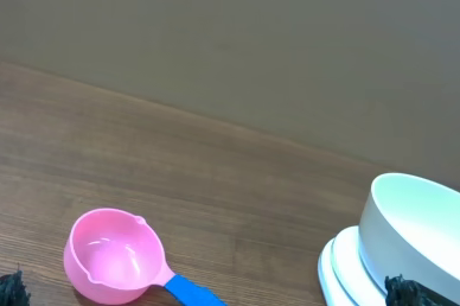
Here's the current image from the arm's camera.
[request] Which horizontal direction in the frame leads the pink scoop at (114, 256) to the bowl at (439, 240)?
[reply] right
[request] On which side of the gripper's jaws does the scale at (353, 297) appear in the photo, left or right?
[reply] right
[request] The bowl at (439, 240) stays where it is. Does the scale at (353, 297) need to move up or down in the image to get there?
[reply] up
